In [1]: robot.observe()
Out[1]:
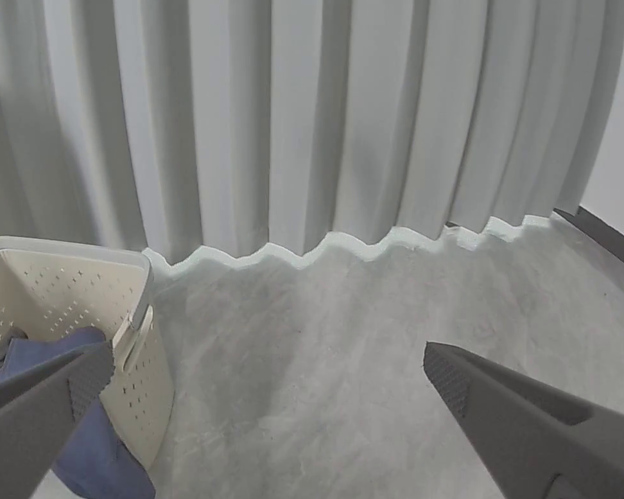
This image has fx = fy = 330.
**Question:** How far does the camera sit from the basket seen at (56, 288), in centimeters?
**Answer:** Seen from the camera, the basket seen at (56, 288) lies at a depth of 53.4 cm.

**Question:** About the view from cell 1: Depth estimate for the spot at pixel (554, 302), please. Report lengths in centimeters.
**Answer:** Relative to the camera, the spot at pixel (554, 302) sits at a depth of 95.0 cm.

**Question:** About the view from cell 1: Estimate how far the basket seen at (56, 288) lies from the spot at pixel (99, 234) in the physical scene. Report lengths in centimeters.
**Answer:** The actual distance between the spot at pixel (99, 234) and the basket seen at (56, 288) is close to 41.7 cm.

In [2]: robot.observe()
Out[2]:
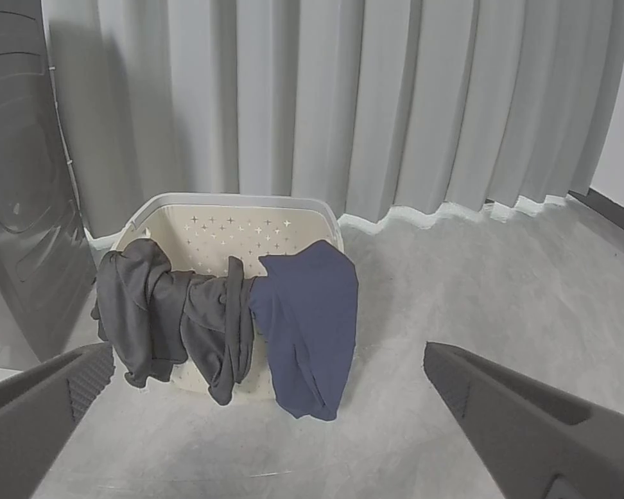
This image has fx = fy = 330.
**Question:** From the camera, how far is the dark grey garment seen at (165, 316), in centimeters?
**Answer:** The camera is separated from the dark grey garment seen at (165, 316) by 47.0 cm.

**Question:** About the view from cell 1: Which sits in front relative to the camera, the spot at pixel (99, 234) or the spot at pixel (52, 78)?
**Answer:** Depth-wise, of the spot at pixel (99, 234) and the spot at pixel (52, 78), the nearer is the spot at pixel (52, 78).

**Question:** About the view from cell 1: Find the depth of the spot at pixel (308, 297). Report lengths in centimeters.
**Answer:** The camera depth at the spot at pixel (308, 297) is 94.5 cm.

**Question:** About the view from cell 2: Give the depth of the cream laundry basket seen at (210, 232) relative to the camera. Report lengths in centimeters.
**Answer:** The cream laundry basket seen at (210, 232) is at a depth of 70.8 cm.

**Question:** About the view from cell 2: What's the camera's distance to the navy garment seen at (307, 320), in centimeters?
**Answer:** The distance between the lens and the navy garment seen at (307, 320) is 45.9 cm.

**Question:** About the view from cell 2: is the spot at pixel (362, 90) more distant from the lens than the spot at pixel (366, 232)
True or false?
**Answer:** false

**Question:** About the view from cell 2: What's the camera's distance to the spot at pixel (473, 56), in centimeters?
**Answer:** The distance from the camera to the spot at pixel (473, 56) is 99.4 cm.

